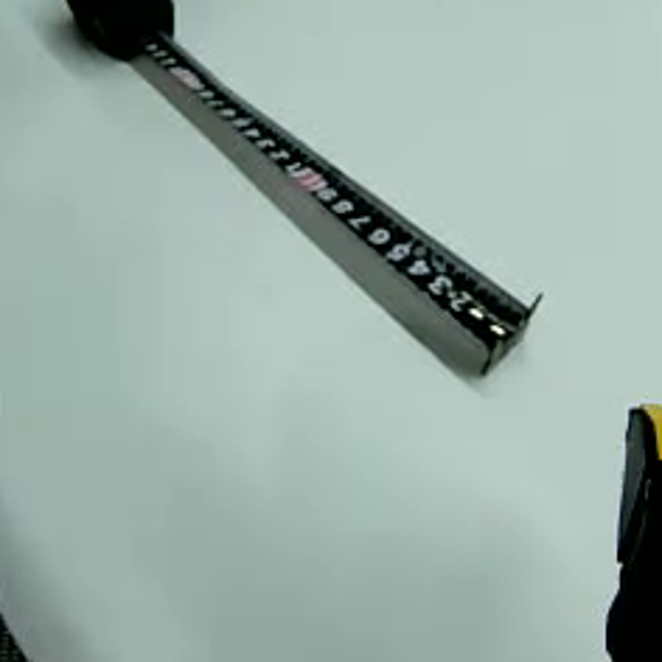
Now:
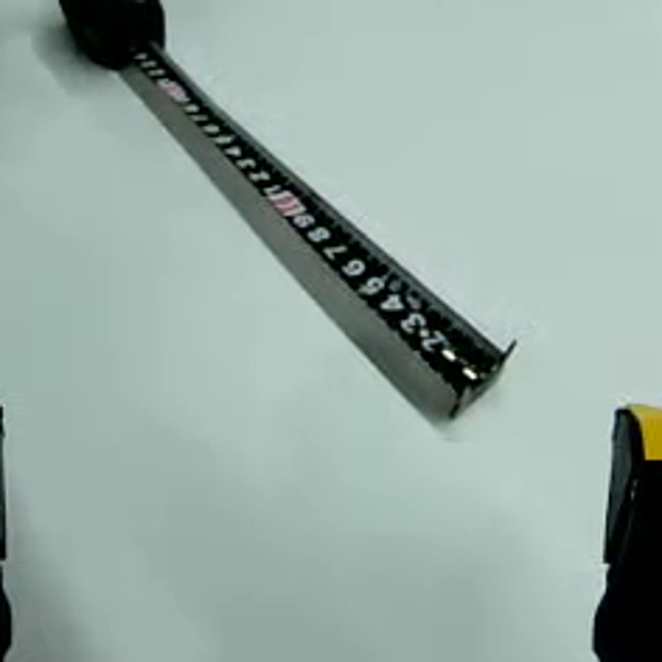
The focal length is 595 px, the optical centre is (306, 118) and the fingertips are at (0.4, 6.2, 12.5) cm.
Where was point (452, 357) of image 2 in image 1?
[480, 315]
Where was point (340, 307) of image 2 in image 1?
[368, 273]
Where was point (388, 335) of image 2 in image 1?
[417, 296]
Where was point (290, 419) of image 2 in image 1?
[294, 411]
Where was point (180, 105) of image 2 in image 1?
[195, 91]
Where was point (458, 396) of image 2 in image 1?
[489, 350]
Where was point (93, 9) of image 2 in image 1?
[102, 1]
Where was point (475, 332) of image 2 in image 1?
[501, 290]
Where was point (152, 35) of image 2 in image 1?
[162, 25]
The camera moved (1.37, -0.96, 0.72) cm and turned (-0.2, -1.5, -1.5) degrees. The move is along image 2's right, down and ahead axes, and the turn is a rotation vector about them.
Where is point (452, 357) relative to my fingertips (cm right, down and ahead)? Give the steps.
In image 1: (480, 315)
Lens distortion: large, but it mostly cancels out here
With the camera's turn undone = (480, 315) rotated by (0.2, 1.5, 1.5) degrees = (492, 319)
Shift in x = 492 - 452 = 40 px
Pixels from centre = 492 - 306 = 186 px
Depth = (focal length * move right - pixels from centre * move ahead) / shift = (595 * 1.37 - 186 * 0.72) / 40 = (815.15 - 133.92) / 40 = 681.23 / 40 = 17.0 cm
Right of the camera: about 4.5 cm
Down from the camera: about 7.4 cm
Offset = (right, down, depth) - fingertips = (4.5, 7.4, 17.0) - (0.4, 6.2, 12.5) = (4.1, 1.2, 4.5) cm
Is that point where the fingertips would close? no
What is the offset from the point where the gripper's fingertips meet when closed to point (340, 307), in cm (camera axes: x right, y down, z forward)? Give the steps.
In image 1: (368, 273)
Lens distortion: small
With the camera's turn undone = (368, 273) rotated by (0.2, 1.5, 1.5) degrees = (380, 273)
Shift in x = 380 - 340 = 40 px
Pixels from centre = 380 - 306 = 74 px
Depth = (focal length * move right - pixels from centre * move ahead) / shift = (595 * 1.37 - 74 * 0.72) / 40 = (815.15 - 53.28) / 40 = 761.87 / 40 = 19.0 cm
Right of the camera: about 1.1 cm
Down from the camera: about 6.3 cm
Offset = (right, down, depth) - fingertips = (1.1, 6.3, 19.0) - (0.4, 6.2, 12.5) = (0.7, 0.1, 6.5) cm
Is that point where the fingertips would close? no
